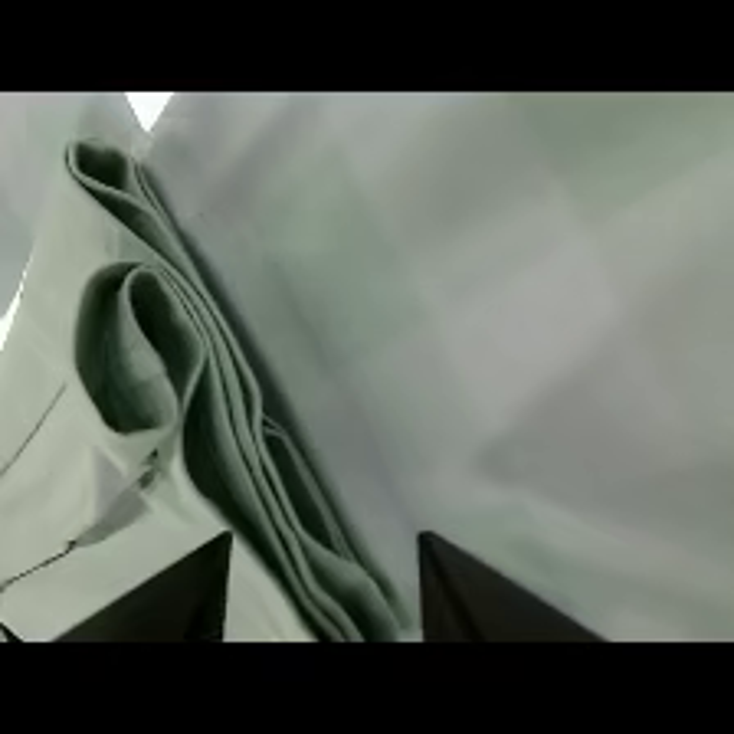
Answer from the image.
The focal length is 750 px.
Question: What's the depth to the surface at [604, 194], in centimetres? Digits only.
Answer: 13.1

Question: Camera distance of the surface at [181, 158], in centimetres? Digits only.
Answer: 21.3

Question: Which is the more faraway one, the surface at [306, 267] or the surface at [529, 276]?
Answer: surface at [306, 267]

